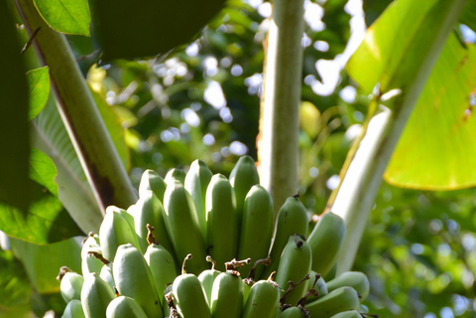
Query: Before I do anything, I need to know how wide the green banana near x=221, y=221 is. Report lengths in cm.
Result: 3.7 cm.
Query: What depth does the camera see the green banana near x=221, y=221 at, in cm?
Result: 106.5 cm.
